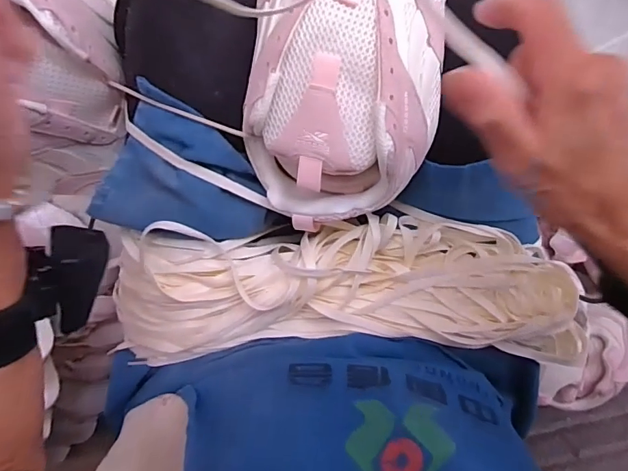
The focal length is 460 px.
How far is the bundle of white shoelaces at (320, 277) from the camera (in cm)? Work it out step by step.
Opposite edges: (117, 286), (580, 286)
Actual size: about 37.4 cm
Size in pixels = 580 - 117 = 463 px
Distance = focal length * actual size / size in pixels = 460 * 37.4 / 463 = 37.2 cm
